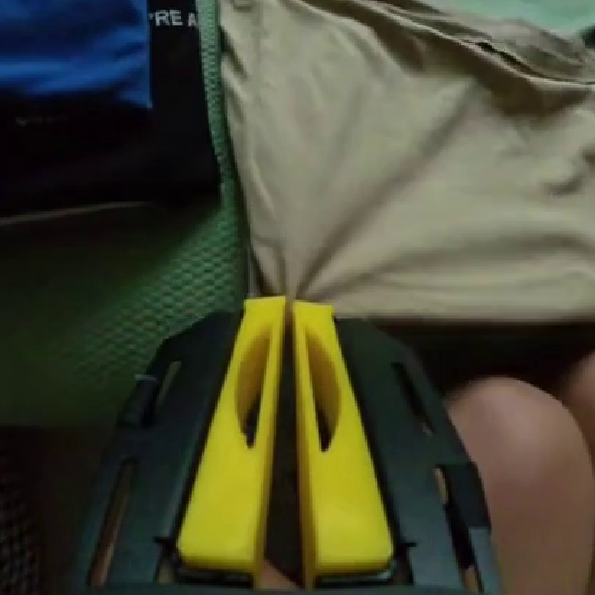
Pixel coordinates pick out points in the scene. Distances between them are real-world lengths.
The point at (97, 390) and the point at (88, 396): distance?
10 mm
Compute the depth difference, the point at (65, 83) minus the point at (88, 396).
-73 mm
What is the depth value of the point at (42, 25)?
196 mm
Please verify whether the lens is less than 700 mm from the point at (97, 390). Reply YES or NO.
YES
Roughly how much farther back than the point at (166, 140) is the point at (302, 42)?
82 mm
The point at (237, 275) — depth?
293 mm
